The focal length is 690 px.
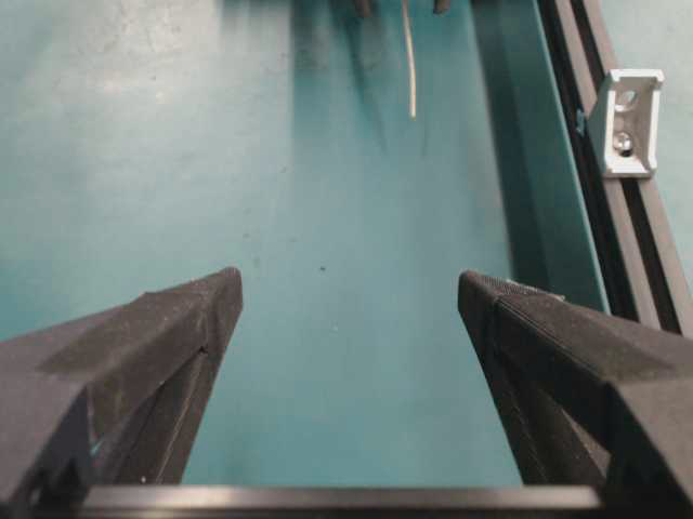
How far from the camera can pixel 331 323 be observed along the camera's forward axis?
254 millimetres

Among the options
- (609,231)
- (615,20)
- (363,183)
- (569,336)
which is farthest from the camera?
(615,20)

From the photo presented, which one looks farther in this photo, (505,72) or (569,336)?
(505,72)

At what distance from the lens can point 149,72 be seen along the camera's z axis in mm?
326

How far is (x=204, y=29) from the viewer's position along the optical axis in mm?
343

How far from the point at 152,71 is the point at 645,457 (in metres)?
0.293

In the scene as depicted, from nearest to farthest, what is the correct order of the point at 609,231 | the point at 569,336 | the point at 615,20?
the point at 569,336
the point at 609,231
the point at 615,20

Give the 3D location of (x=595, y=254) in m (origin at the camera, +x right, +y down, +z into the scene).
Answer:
(0.103, 0.000, 0.271)

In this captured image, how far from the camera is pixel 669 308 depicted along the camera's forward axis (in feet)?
0.724

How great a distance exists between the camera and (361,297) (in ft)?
0.854

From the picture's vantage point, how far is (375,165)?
0.972 ft

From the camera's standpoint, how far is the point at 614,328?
0.371 ft

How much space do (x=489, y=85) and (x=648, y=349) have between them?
9.55 inches

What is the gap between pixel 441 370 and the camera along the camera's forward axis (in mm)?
244

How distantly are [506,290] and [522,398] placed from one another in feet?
0.071

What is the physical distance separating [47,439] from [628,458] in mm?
74

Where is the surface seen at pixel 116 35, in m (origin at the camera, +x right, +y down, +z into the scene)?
(-0.108, -0.109, 0.340)

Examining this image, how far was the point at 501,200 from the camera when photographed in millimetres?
287

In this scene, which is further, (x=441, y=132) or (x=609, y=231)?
(x=441, y=132)

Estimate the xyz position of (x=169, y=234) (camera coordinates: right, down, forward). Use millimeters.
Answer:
(-66, -8, 275)

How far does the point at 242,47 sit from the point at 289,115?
0.170 feet

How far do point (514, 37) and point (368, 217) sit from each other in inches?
5.35

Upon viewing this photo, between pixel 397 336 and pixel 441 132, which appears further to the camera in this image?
pixel 441 132
